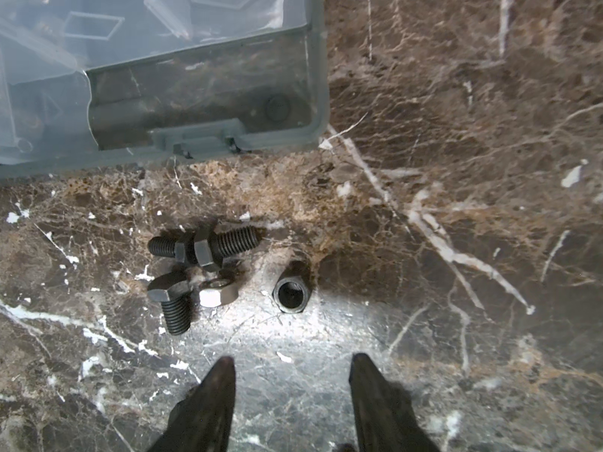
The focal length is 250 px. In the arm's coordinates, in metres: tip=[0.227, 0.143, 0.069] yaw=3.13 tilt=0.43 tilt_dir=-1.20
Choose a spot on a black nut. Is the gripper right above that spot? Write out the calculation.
Black nut: at (290, 295)
Spot straight below the gripper: (311, 306)
Gap right in the picture ≈ -0.012 m
Gap up in the picture ≈ 0.008 m
Picture right, in the arm's axes = (cos(yaw), sin(yaw)) = (cos(3.13), sin(3.13)) = (-1.000, 0.012)
Picture up, in the arm's axes = (-sin(yaw), cos(yaw)) = (-0.012, -1.000)
Move = gap right * picture right + gap up * picture up = -0.012 * (-1.000, 0.012) + 0.008 * (-0.012, -1.000) = (0.012, -0.008) m
Target = tip + move = (0.227, 0.143) + (0.012, -0.008) = (0.239, 0.135) m
Length of the move = sqrt(0.012^2 + (-0.008)^2) = 0.014 m
Lined up (within 0.02 m)? 0.014 < 0.02, so yes
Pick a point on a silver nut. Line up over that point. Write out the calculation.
Silver nut: at (216, 293)
Spot straight below the gripper: (311, 306)
Gap right in the picture ≈ -0.051 m
Gap up in the picture ≈ 0.011 m
Picture right, in the arm's axes = (cos(yaw), sin(yaw)) = (cos(3.13), sin(3.13)) = (-1.000, 0.012)
Picture up, in the arm's axes = (-sin(yaw), cos(yaw)) = (-0.012, -1.000)
Move = gap right * picture right + gap up * picture up = -0.051 * (-1.000, 0.012) + 0.011 * (-0.012, -1.000) = (0.051, -0.012) m
Target = tip + move = (0.227, 0.143) + (0.051, -0.012) = (0.278, 0.131) m
Length of the move = sqrt(0.051^2 + (-0.012)^2) = 0.052 m
Lined up to begin with (within 0.02 m)? 0.052 >= 0.02, so no
